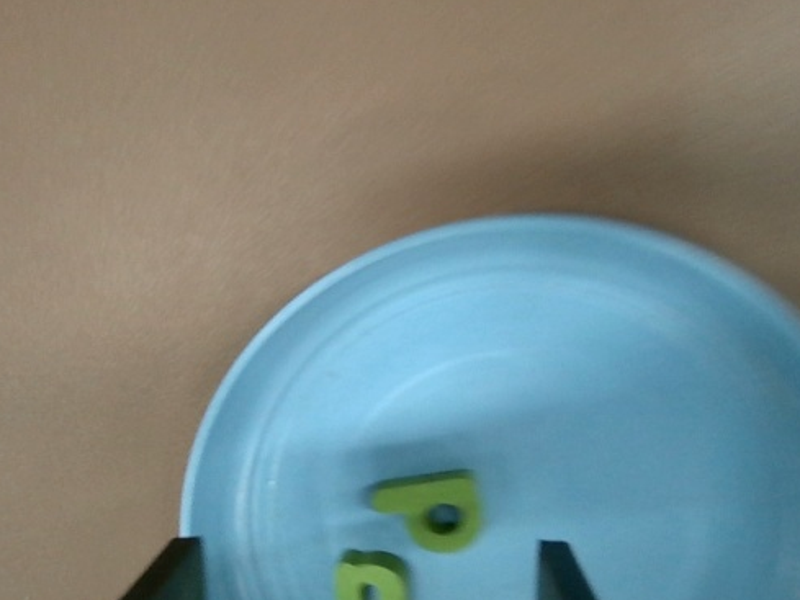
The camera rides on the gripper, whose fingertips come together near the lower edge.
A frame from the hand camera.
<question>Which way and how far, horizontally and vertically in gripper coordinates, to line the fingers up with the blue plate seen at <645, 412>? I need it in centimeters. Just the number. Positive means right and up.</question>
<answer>[8, 4]</answer>
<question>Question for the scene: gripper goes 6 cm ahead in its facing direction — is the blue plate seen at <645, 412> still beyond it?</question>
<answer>No</answer>
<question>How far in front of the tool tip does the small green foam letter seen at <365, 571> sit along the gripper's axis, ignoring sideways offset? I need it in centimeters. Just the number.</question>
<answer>4</answer>
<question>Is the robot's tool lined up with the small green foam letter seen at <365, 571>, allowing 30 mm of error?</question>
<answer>Yes</answer>
